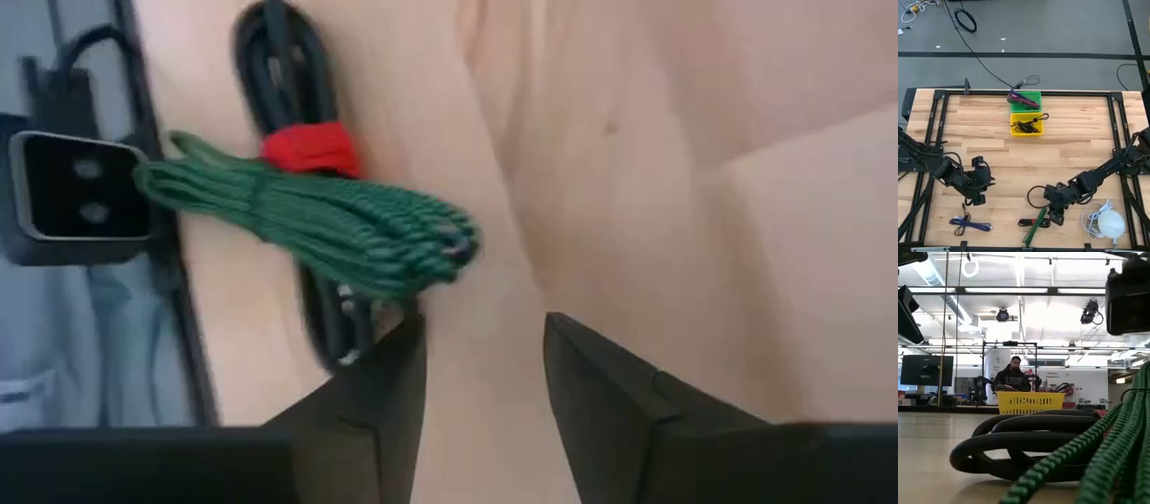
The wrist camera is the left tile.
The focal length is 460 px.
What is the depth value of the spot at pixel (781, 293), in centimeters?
Close to 10.2 centimeters.

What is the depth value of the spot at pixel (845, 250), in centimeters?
Close to 9.6 centimeters.

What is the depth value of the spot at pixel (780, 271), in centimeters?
Close to 10.2 centimeters.

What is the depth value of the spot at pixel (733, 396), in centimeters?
Close to 10.7 centimeters.

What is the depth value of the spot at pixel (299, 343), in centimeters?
Close to 17.4 centimeters.

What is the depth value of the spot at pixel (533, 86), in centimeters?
Close to 12.8 centimeters.

